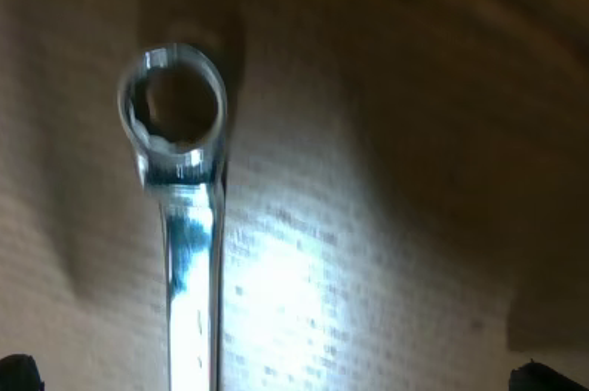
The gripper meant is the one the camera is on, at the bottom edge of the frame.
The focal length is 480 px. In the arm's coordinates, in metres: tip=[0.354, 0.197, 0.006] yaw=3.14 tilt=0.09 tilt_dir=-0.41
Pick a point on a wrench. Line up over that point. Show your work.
Wrench: pixel (178, 168)
Going straight down, the gripper lands at: (279, 326)
Offset right in the image ≈ -0.020 m
Offset up in the image ≈ 0.039 m
Image right, in the arm's axes = (cos(yaw), sin(yaw)) = (cos(3.14), sin(3.14)) = (-1.000, 0.002)
Image up, in the arm's axes = (-sin(yaw), cos(yaw)) = (-0.002, -1.000)
Move = offset right × image right + offset up × image up = -0.020 × (-1.000, 0.002) + 0.039 × (-0.002, -1.000) = (0.020, -0.039) m
Goal = tip + move = (0.354, 0.197) + (0.020, -0.039) = (0.374, 0.158) m
Length of the move = √(0.020² + (-0.039)²) = 0.044 m
Lined up already (within 0.02 m)? 0.044 ≥ 0.02, so no
